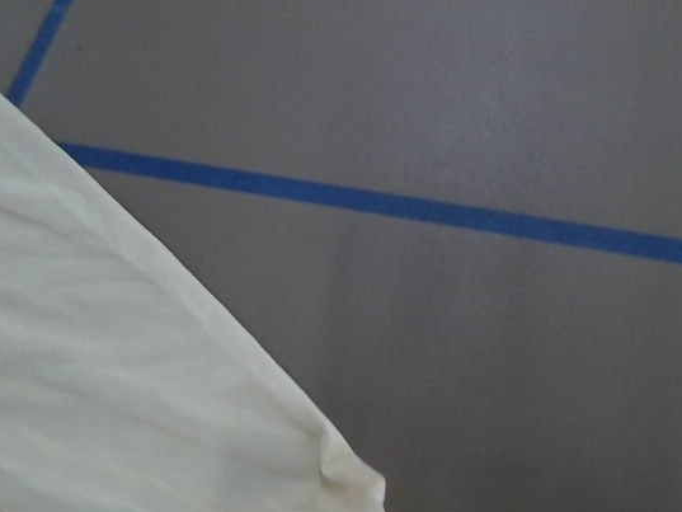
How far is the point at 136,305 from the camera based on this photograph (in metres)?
0.231

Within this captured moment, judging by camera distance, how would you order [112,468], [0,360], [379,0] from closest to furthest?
1. [112,468]
2. [0,360]
3. [379,0]

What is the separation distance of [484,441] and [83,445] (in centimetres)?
14.4

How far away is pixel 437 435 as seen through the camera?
0.206 metres

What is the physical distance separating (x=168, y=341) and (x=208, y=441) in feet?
0.137

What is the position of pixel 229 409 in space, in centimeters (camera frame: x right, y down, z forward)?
(-4.0, 5.5, 21.0)

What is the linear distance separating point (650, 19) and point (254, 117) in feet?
0.603

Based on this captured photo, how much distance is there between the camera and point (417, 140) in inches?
9.93

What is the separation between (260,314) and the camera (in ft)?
0.748

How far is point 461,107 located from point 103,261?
0.164 meters

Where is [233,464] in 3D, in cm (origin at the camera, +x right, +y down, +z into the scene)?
(-3.8, 7.3, 20.4)

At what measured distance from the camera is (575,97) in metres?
0.254

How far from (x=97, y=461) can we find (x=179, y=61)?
180mm

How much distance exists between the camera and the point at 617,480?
19.6 cm

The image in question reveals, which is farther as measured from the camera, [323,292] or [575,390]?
[323,292]

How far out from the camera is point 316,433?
0.203 m

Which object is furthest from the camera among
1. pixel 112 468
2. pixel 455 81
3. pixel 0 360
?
pixel 455 81

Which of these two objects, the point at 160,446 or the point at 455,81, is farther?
the point at 455,81

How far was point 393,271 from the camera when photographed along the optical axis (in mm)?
230

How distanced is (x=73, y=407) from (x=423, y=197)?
0.517 feet

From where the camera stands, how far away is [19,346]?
0.752ft

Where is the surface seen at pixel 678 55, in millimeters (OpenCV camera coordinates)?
(148, -88, 258)

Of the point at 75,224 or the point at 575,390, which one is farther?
the point at 75,224
